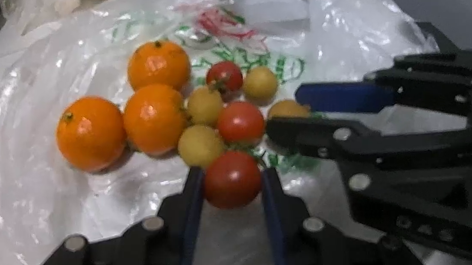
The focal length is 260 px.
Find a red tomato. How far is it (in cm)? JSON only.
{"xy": [232, 179], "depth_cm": 10.6}
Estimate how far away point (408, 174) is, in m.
0.07
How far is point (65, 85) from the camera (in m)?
0.15
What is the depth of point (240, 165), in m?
0.11
